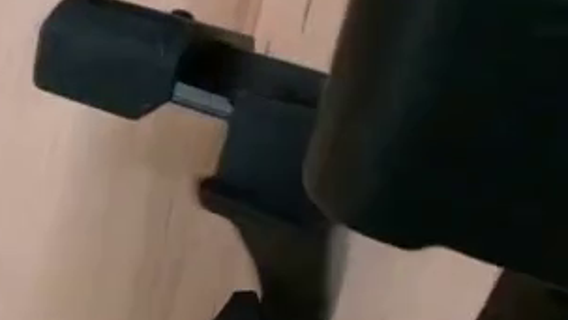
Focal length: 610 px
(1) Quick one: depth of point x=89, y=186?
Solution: about 19.0cm
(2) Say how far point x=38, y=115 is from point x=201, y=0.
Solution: about 6.6cm
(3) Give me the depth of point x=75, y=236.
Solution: about 18.8cm
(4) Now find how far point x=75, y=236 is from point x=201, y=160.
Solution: about 4.8cm
